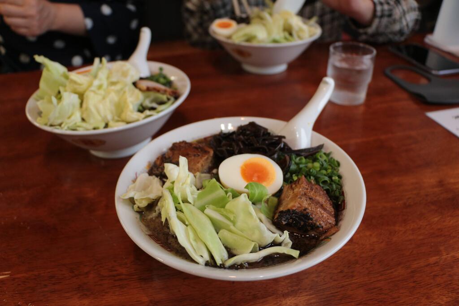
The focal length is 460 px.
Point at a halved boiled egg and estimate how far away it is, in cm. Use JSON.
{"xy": [250, 172], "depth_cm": 40.8}
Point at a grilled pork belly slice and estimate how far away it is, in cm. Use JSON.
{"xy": [188, 152], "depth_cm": 41.7}
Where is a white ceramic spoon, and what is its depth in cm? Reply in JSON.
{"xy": [307, 117], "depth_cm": 45.0}
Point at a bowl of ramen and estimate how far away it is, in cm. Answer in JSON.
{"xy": [240, 199], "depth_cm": 34.7}
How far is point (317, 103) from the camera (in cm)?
46.0
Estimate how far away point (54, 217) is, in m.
0.423
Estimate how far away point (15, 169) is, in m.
0.483
